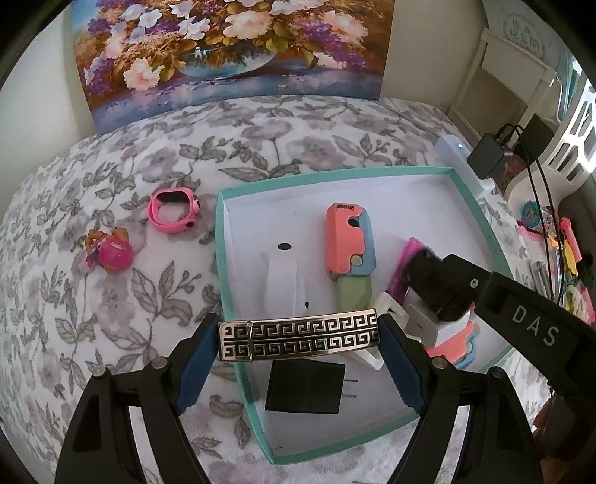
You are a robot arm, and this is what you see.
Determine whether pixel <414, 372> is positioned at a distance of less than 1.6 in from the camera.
Nope

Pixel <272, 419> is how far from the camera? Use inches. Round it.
6 in

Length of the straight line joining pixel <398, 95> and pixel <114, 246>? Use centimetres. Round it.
59 cm

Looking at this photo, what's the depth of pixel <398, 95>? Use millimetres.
394 mm

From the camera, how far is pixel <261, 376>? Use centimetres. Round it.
16 cm

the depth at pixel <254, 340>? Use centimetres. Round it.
10 cm

